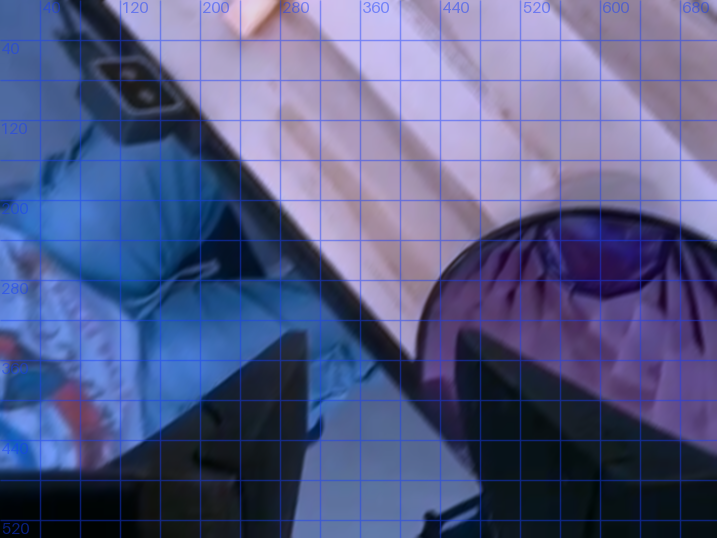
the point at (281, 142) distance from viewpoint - 0.34 meters
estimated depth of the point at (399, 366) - 0.35 meters
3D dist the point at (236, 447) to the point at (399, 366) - 0.30 meters
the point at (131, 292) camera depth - 0.70 meters
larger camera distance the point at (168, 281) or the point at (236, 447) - the point at (168, 281)
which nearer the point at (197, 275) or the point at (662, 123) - the point at (662, 123)
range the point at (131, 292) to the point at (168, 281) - 0.05 meters
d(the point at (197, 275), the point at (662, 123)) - 0.59 meters
